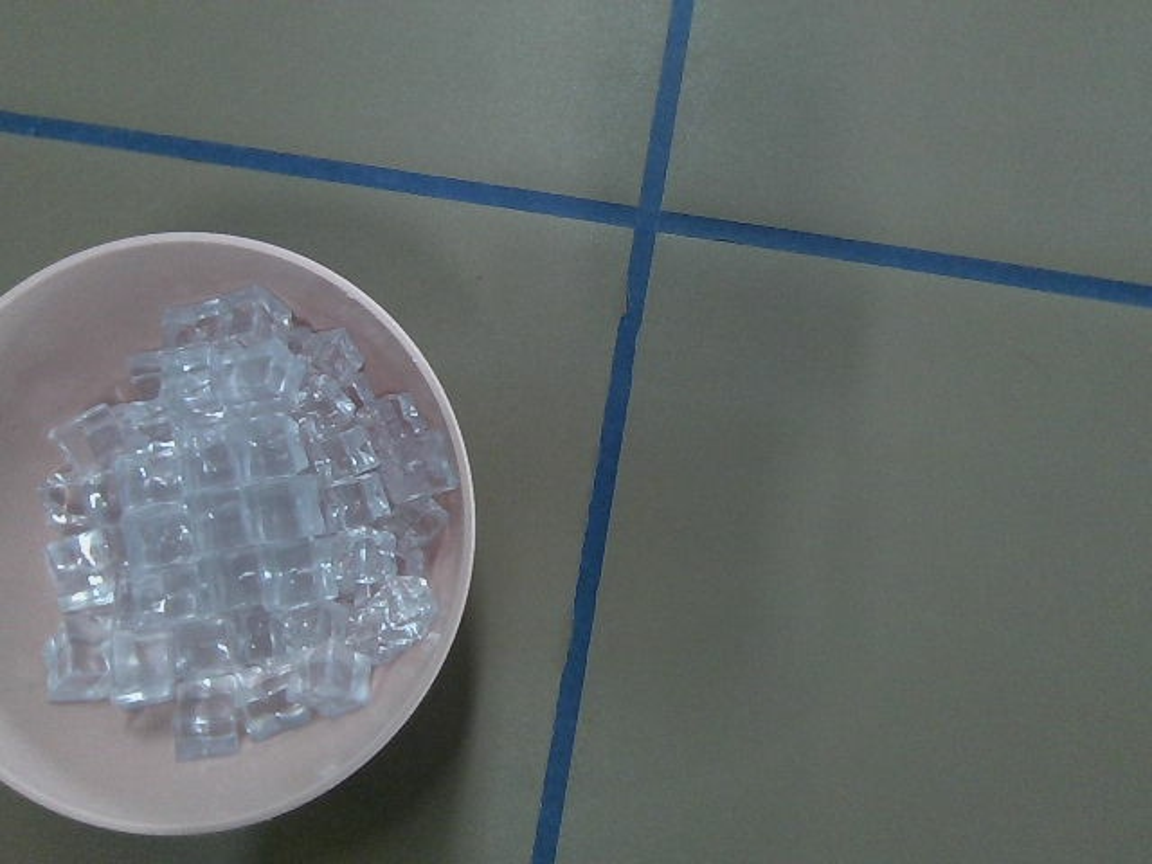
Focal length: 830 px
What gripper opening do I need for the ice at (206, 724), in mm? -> 23 mm.
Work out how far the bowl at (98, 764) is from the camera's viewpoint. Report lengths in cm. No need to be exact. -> 30 cm.
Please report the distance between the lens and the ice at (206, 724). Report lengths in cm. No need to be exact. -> 32 cm.
